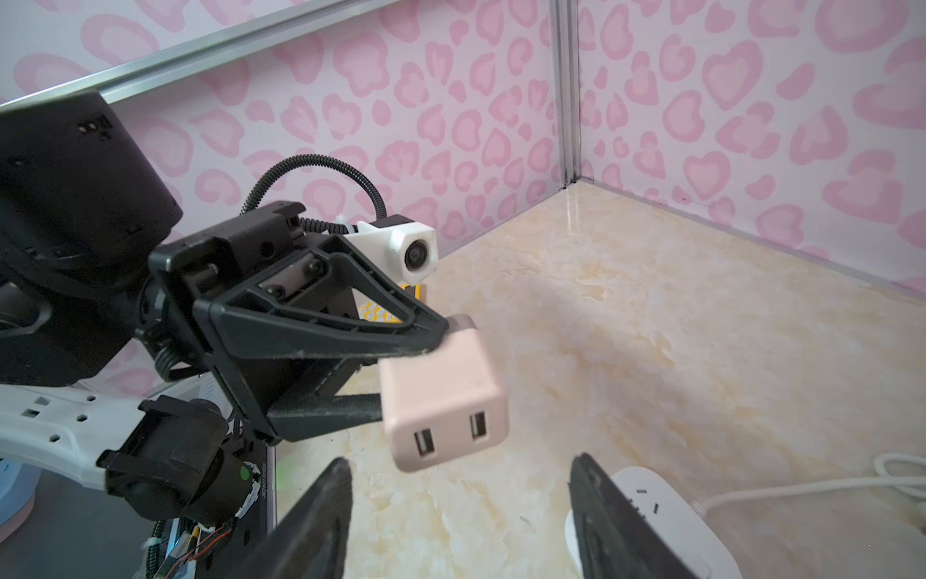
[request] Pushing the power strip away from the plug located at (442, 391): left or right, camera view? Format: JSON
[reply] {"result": "right"}
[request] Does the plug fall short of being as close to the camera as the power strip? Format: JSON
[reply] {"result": "no"}
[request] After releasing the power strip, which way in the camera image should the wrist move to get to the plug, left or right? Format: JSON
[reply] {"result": "left"}
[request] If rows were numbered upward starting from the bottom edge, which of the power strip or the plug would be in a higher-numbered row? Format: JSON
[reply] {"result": "the plug"}
